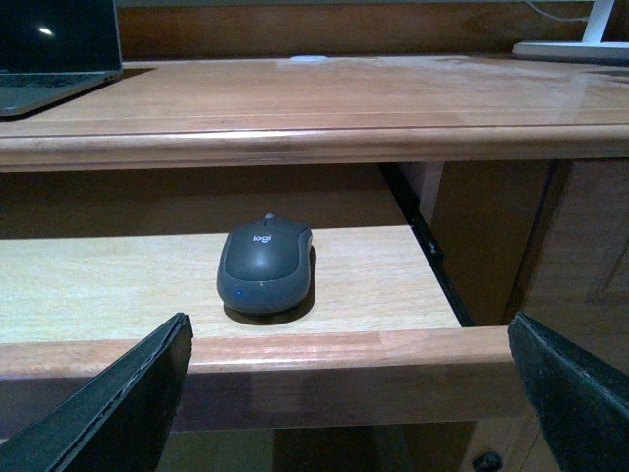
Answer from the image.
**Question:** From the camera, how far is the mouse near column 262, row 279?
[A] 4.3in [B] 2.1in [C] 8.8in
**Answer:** C

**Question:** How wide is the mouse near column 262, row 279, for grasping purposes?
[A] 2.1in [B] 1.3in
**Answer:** A

